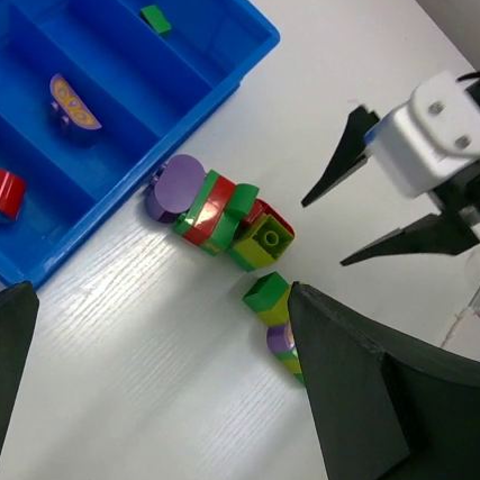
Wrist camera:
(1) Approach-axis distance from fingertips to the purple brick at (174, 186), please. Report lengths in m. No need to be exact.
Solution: The purple brick at (174, 186): 0.22 metres.
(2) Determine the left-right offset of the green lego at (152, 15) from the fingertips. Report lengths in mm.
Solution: Probably 19 millimetres left.
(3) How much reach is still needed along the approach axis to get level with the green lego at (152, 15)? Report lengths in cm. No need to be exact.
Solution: I'd say 39 centimetres.
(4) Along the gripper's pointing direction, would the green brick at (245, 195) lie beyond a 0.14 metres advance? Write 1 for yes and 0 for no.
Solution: 1
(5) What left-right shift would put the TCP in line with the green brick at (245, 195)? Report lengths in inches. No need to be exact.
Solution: From here, 3 inches right.
